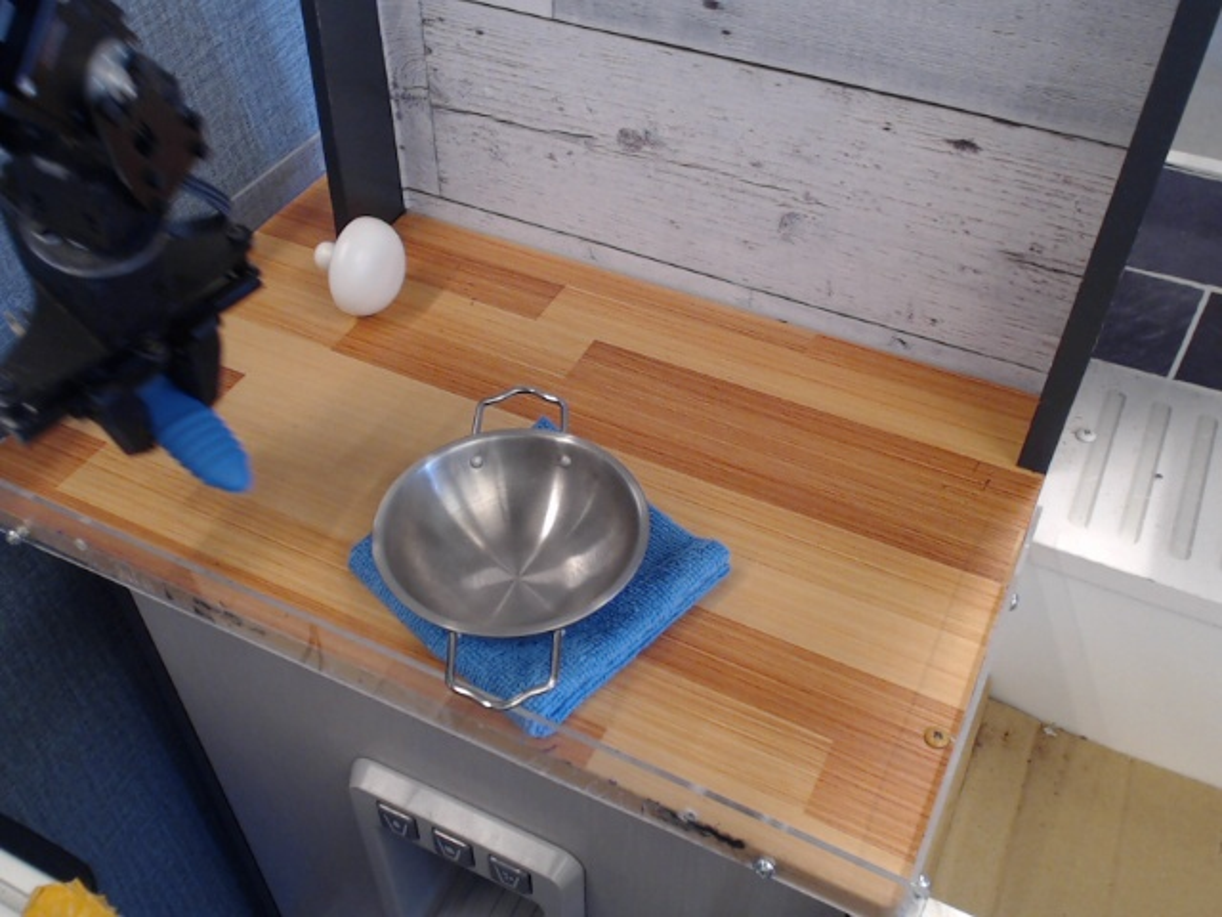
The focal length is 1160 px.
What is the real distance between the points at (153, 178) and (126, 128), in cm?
2.6
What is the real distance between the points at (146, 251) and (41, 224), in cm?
3.0
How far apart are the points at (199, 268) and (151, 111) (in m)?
0.091
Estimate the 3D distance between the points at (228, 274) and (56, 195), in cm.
9.8
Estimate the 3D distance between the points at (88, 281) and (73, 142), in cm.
4.6
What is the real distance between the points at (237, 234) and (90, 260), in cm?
7.5
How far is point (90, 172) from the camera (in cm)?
31.6
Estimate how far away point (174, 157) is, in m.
0.339
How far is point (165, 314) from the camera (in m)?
0.390
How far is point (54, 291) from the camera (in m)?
0.380
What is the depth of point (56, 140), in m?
0.320
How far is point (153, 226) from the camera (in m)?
0.352
